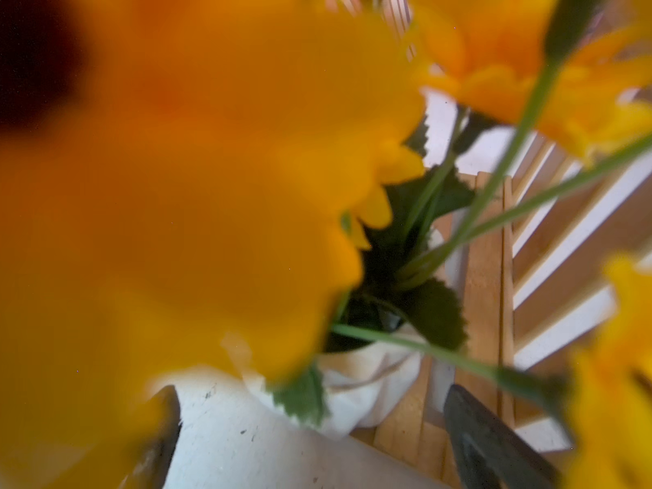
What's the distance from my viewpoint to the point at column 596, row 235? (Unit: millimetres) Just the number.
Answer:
119
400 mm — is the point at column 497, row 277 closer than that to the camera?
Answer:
yes
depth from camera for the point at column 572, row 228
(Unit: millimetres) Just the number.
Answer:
135
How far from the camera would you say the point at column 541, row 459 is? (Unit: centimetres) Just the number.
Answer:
6.4
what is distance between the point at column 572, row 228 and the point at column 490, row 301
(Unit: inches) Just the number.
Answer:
2.3
